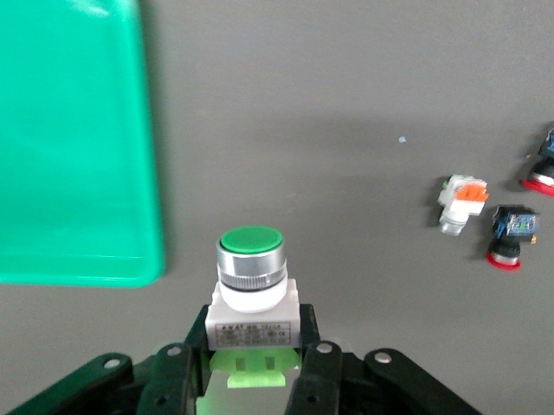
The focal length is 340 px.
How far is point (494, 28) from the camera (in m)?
0.312
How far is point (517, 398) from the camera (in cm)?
57.6
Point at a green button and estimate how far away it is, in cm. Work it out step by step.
Pixel: (247, 239)
Opposite edges: (221, 239), (281, 239)
Apparent span = 281 - 221 = 60 px
Real span: about 2.4 cm
Depth = focal length * real span / apparent span = 340 * 2.4 / 60 = 13.6 cm
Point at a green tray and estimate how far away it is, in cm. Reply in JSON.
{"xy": [80, 215], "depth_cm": 38.7}
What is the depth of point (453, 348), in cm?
51.4
